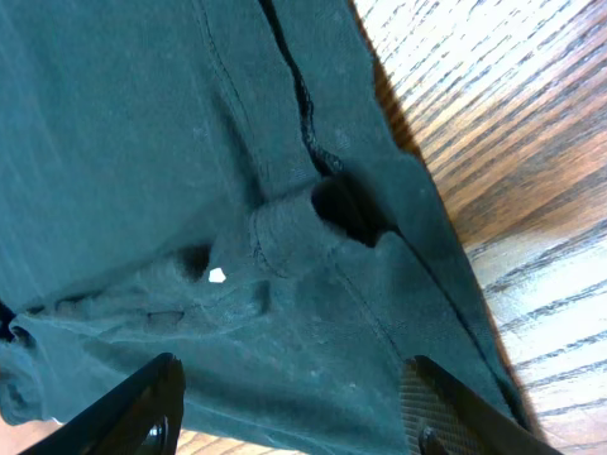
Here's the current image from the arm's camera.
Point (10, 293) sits 31.4 centimetres from the camera.
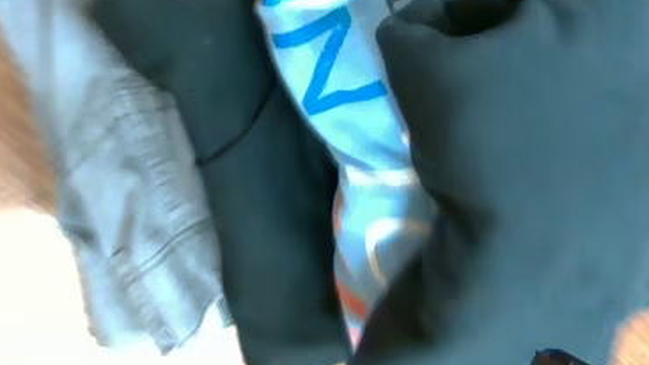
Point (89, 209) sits 22.6 centimetres from the camera.
